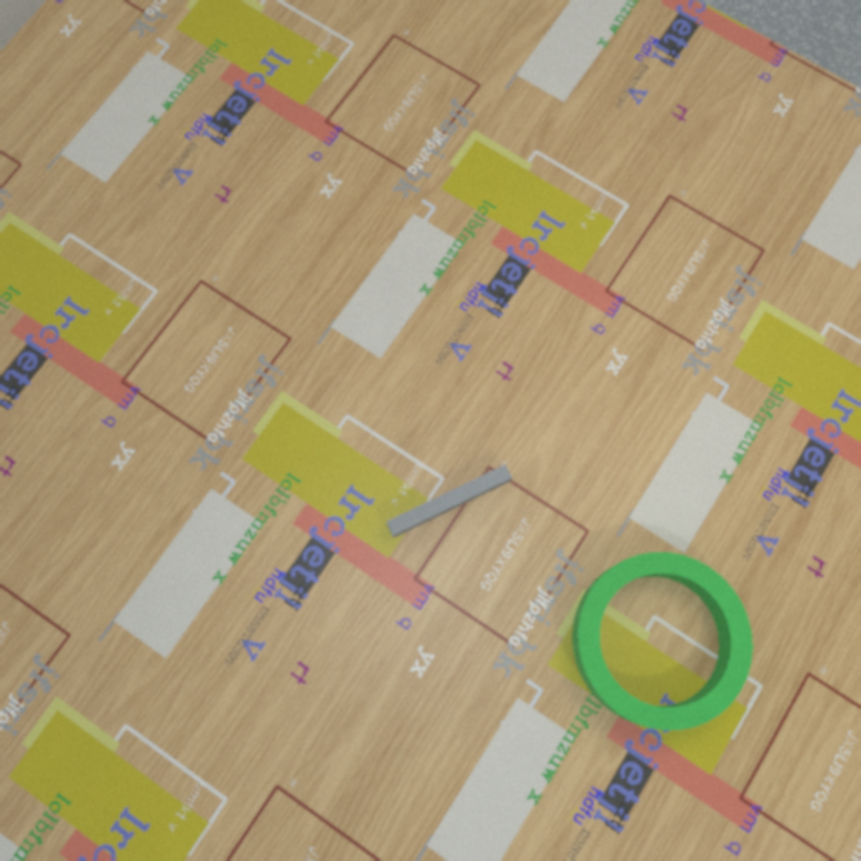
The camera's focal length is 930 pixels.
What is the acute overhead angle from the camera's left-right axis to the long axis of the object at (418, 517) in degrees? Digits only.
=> 26
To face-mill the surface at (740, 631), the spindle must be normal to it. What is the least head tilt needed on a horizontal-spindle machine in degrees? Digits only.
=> 90
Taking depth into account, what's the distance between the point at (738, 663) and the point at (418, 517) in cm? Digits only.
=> 20.4
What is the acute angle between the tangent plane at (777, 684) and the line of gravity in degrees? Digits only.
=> 90
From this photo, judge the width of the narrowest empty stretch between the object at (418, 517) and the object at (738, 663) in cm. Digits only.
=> 7.9
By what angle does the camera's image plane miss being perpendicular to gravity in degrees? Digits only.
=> 14
